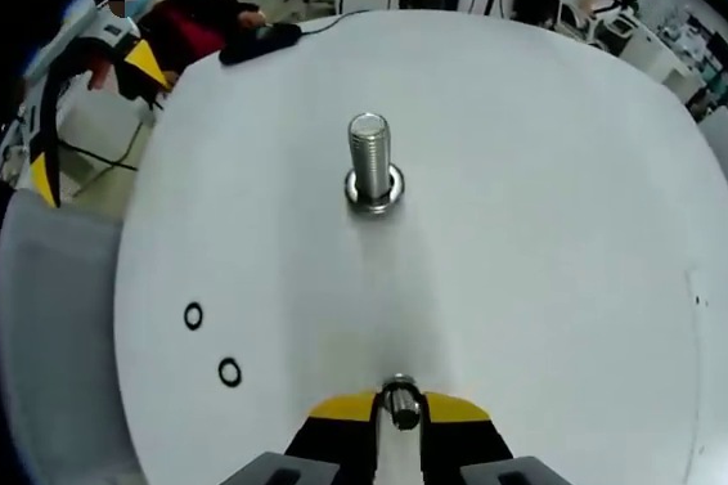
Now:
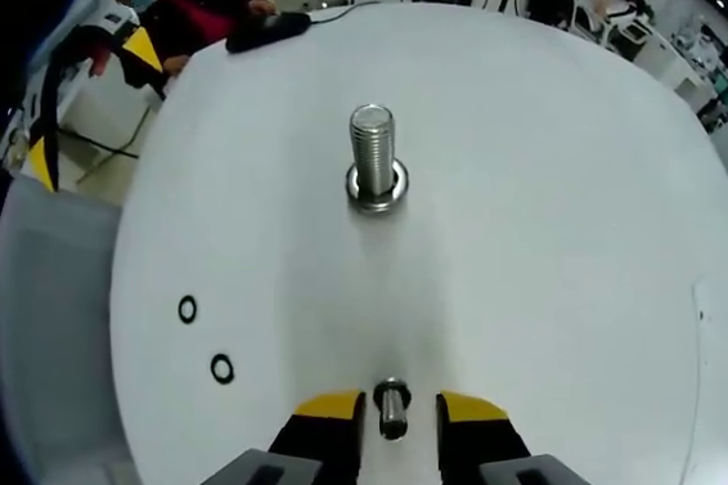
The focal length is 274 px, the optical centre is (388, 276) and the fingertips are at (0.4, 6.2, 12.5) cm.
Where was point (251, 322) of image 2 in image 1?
[257, 326]
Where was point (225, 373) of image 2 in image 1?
[233, 376]
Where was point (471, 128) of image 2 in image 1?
[460, 128]
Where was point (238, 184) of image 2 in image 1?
[238, 194]
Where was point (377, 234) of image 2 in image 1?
[375, 236]
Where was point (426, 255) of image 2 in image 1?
[422, 254]
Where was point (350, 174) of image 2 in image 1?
[348, 179]
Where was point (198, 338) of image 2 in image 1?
[205, 344]
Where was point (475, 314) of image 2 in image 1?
[468, 313]
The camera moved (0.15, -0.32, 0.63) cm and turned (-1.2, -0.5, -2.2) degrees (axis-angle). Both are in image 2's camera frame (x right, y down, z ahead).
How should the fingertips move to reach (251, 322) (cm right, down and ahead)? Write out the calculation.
Same point in image 1: (257, 326)
Lens distortion: too large to triangulate
Depth ≈ 14.5 cm
Right of the camera ≈ -8.1 cm
Down from the camera ≈ 2.7 cm
Offset = (right, down, depth) − fingertips = (-8.1, 2.7, 14.5) − (0.4, 6.2, 12.5) = (-8.5, -3.5, 2.0) cm
Between the fingers? no
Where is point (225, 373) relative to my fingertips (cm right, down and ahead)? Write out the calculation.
Same point in image 1: (233, 376)
Lens distortion: noticeable, but triangulation still works here
Corrected for the turn = (233, 376) rotated by (1.2, 0.5, 2.2) degrees = (234, 363)
Parallax in y = 363 − 373 = -10 px
Pixels from centre = 363 − 276 = 87 px
Depth = (focal length × move down − pixels from centre × move ahead) ÷ parallax = (274 × (-0.32) − 87 × 0.63) ÷ (-10) = (-87.68 − 54.81) ÷ (-10) = -142.49 ÷ (-10) = 14.2 cm
Right of the camera ≈ -10.3 cm
Down from the camera ≈ 6.1 cm
Offset = (right, down, depth) − fingertips = (-10.3, 6.1, 14.2) − (0.4, 6.2, 12.5) = (-10.7, -0.1, 1.7) cm
Between the fingers? no
